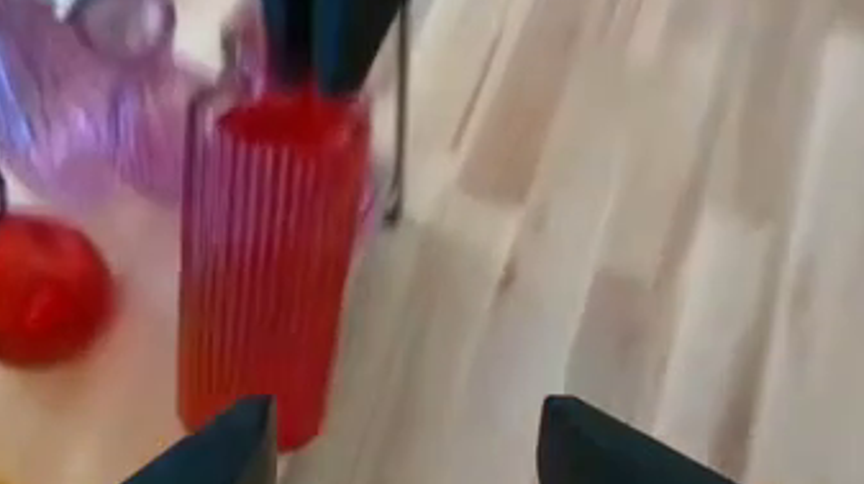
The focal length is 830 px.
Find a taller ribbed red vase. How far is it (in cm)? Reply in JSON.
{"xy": [278, 144], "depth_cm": 22.3}
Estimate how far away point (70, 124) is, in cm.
36.6
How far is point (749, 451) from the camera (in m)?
0.381
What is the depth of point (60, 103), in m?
0.357
